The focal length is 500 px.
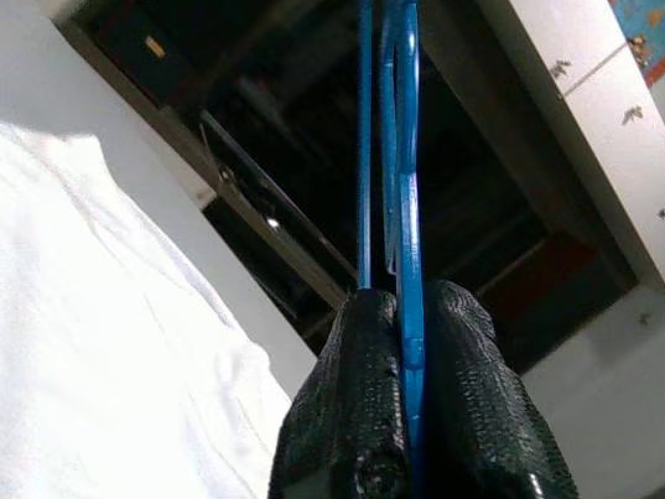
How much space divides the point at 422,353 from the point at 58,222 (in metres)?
0.40

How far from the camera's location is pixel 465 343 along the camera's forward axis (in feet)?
0.23

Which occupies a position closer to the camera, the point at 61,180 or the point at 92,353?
the point at 92,353

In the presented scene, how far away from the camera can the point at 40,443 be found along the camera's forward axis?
0.24 metres

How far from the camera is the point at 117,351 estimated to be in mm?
344

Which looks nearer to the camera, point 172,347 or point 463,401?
point 463,401

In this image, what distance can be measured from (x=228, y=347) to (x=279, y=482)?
1.415 feet

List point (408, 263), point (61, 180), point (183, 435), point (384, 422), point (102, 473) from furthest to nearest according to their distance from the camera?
point (61, 180), point (183, 435), point (102, 473), point (408, 263), point (384, 422)

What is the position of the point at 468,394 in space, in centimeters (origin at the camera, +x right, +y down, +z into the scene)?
(1.7, 1.8, 6.2)

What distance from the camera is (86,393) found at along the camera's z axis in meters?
0.29

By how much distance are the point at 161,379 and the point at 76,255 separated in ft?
0.38

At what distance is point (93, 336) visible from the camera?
1.098ft

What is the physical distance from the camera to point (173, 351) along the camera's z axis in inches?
15.77

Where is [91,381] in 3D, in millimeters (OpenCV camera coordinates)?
(-143, 79, 303)

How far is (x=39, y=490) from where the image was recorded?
0.23 m

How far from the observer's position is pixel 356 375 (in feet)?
0.22

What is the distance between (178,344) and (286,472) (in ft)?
1.22

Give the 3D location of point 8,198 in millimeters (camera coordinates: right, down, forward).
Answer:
(-228, -36, 364)

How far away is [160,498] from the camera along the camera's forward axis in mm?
280

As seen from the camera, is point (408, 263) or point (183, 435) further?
point (183, 435)

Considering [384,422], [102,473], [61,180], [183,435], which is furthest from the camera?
[61,180]

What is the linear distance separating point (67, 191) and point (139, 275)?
9.5cm

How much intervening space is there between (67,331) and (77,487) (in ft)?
0.35
